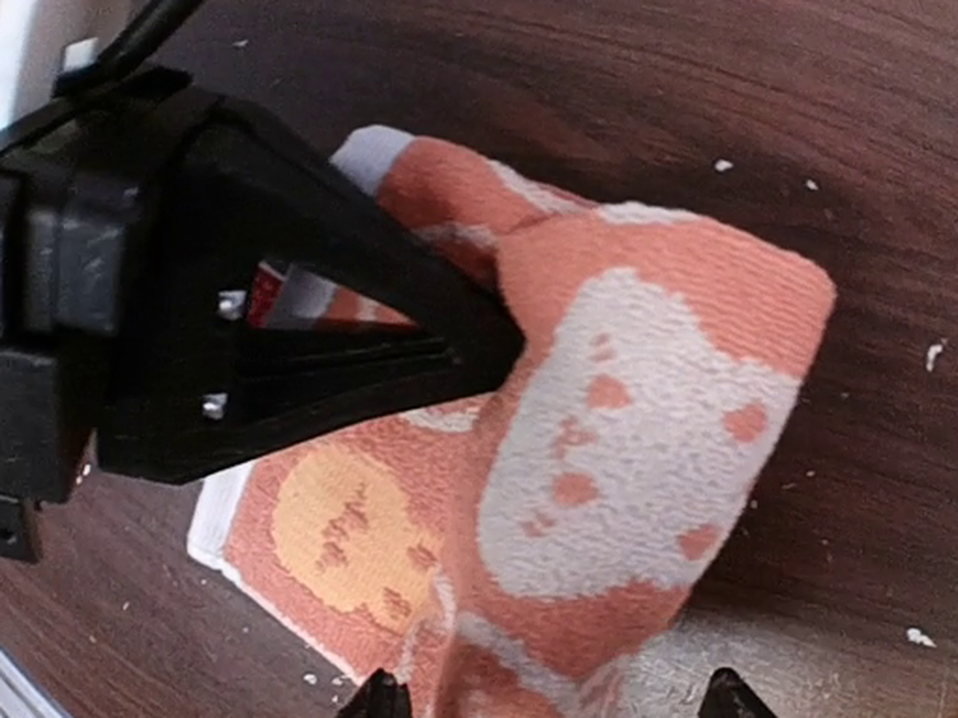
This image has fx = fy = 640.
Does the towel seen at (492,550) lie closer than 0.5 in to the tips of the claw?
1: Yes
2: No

2

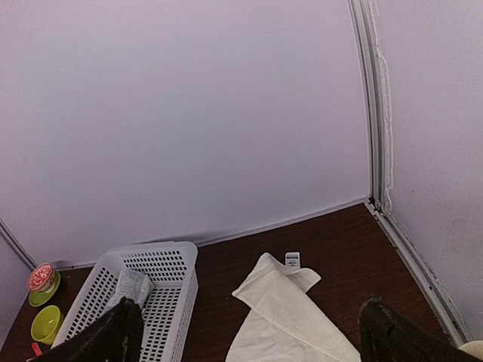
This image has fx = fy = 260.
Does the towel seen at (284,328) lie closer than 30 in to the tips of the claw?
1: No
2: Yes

2

